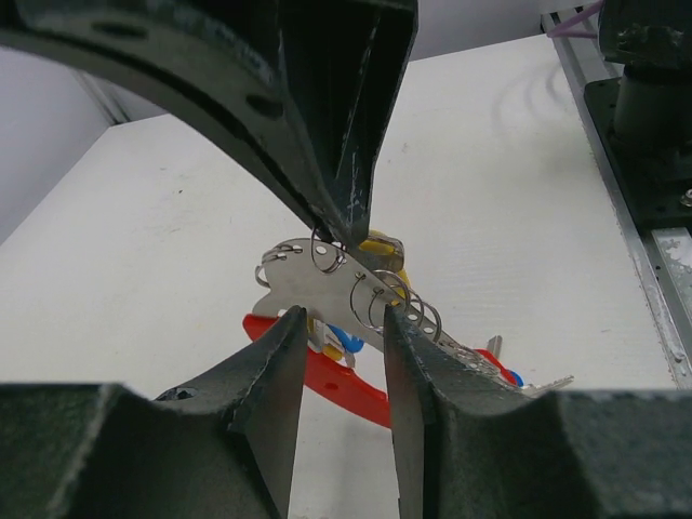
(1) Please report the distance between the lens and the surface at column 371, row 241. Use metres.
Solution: 0.163
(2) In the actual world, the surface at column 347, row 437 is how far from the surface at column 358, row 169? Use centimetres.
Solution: 18.2
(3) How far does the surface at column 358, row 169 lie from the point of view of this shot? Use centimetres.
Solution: 14.3
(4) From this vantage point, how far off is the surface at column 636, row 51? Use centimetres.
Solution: 27.8
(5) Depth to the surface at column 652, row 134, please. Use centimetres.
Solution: 31.9
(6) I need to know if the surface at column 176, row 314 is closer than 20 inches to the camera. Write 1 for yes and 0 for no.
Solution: 1
